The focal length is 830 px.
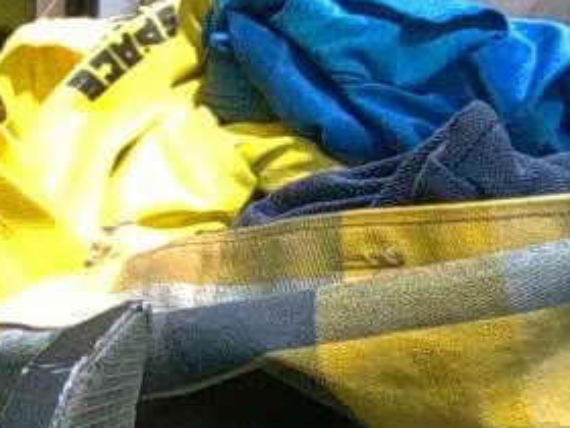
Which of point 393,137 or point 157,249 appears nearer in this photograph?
point 157,249

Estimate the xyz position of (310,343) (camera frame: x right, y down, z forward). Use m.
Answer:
(0.005, 0.024, 0.156)

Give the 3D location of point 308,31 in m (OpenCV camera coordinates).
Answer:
(0.010, -0.080, 0.368)

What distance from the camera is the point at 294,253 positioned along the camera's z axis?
0.197m

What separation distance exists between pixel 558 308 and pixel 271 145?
0.766 feet

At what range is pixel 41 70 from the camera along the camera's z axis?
0.374 m

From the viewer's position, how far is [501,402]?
0.150 m

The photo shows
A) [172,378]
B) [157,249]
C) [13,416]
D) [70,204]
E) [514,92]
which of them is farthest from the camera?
[514,92]

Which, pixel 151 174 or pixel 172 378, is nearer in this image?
pixel 172 378

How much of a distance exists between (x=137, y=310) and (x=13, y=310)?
0.393ft

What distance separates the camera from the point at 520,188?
0.685 ft

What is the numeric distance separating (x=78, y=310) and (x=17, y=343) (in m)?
0.017

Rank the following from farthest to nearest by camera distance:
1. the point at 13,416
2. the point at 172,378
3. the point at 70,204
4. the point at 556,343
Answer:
1. the point at 70,204
2. the point at 172,378
3. the point at 556,343
4. the point at 13,416

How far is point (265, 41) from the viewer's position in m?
0.381

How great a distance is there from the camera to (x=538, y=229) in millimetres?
172

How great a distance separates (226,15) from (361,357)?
287 millimetres

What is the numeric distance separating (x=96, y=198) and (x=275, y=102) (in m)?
0.093

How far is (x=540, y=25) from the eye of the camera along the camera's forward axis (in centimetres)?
41.0

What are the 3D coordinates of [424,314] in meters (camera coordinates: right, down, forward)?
(0.025, 0.019, 0.152)

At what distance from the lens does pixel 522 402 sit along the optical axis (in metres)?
0.149

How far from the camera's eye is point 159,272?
0.212 metres

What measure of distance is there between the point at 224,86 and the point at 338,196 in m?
0.161

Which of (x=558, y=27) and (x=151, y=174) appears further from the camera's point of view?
(x=558, y=27)
